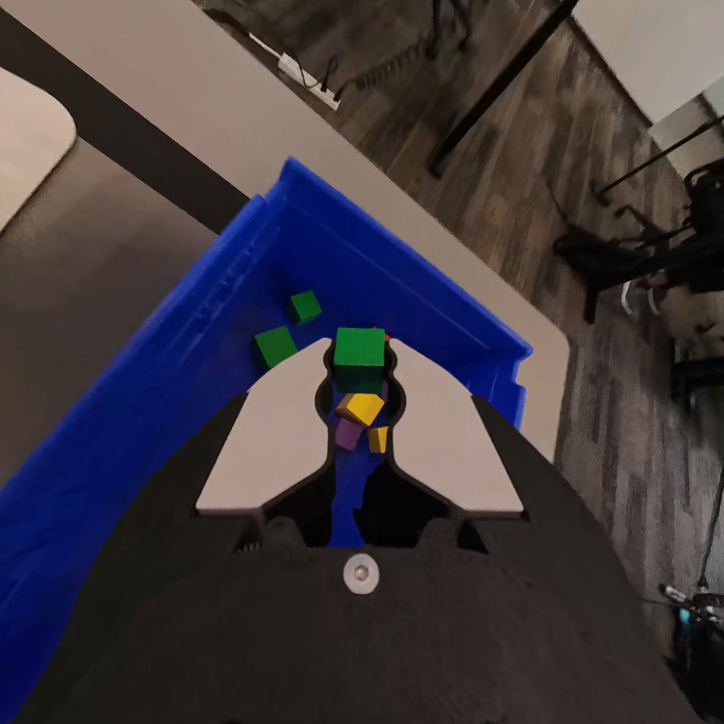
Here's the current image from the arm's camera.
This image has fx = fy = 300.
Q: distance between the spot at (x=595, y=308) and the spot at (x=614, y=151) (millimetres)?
That's roughly 1887 millimetres.
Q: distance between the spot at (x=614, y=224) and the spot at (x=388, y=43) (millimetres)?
That's roughly 2077 millimetres.
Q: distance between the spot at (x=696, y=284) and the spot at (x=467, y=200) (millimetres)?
That's roughly 1474 millimetres.
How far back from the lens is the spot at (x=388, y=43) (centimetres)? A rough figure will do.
157 centimetres or so.
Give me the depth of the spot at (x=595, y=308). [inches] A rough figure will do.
It's about 74 inches away.
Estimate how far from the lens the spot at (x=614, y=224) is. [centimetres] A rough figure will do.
Looks like 237 centimetres.
